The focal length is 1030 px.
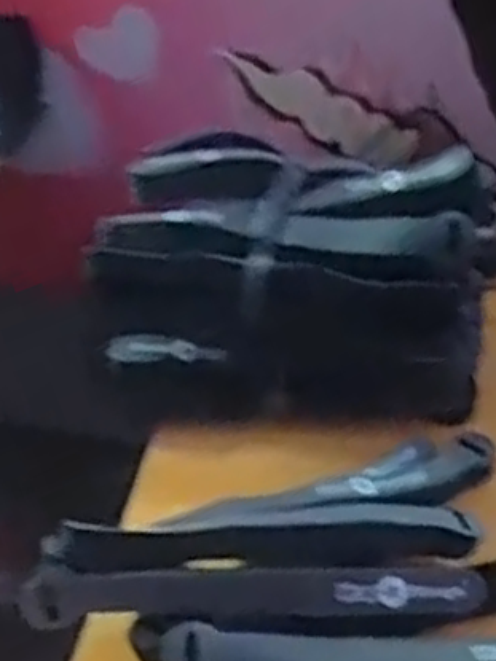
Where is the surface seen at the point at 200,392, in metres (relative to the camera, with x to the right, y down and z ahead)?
(-0.028, 0.037, 0.618)

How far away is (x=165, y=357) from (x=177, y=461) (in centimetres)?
6.1

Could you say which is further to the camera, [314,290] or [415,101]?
[415,101]

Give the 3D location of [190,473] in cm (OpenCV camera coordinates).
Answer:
(-3.3, 8.3, 59.6)

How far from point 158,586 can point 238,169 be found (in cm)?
27.0

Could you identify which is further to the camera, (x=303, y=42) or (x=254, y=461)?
(x=303, y=42)

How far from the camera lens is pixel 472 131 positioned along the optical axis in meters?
0.837

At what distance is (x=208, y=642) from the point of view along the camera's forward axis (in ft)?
1.425

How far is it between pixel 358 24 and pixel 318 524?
0.480 meters

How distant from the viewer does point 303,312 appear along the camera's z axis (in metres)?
0.556

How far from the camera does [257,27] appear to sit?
856 millimetres

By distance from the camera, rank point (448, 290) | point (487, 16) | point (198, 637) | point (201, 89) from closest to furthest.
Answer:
point (198, 637) → point (448, 290) → point (487, 16) → point (201, 89)

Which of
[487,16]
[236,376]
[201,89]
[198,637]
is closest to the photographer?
[198,637]

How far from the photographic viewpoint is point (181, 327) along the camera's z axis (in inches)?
24.10

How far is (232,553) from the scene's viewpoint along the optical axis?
0.465 metres

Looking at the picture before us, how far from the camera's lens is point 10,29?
86.9 cm

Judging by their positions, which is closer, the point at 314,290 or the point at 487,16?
the point at 314,290

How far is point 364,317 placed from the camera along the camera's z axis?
1.813 ft

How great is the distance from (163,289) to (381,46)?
331 mm

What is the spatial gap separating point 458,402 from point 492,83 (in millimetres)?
329

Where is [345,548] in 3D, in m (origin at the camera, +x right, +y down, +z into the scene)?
(0.045, 0.102, 0.475)

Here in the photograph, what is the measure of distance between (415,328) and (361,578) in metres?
0.160

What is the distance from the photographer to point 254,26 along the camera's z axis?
857 mm
